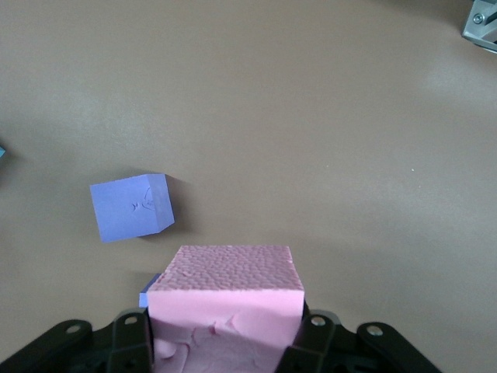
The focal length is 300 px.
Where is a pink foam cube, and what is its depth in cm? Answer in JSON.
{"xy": [227, 291], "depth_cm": 10.9}
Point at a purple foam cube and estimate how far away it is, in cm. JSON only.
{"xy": [130, 207], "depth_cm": 29.8}
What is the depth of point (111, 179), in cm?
35.6
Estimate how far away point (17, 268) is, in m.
0.363
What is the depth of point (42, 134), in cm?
35.3
